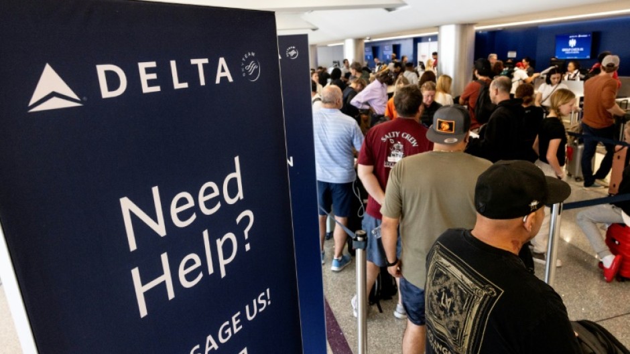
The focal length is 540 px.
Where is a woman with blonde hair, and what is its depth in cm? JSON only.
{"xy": [551, 155], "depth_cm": 462.7}
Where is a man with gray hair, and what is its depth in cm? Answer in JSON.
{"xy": [334, 166], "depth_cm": 451.2}
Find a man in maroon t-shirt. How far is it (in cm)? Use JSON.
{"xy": [380, 167], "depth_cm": 381.6}
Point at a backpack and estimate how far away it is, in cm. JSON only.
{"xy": [383, 288], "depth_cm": 438.2}
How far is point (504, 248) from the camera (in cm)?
241.0
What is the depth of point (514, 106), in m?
4.548
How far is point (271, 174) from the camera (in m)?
2.226
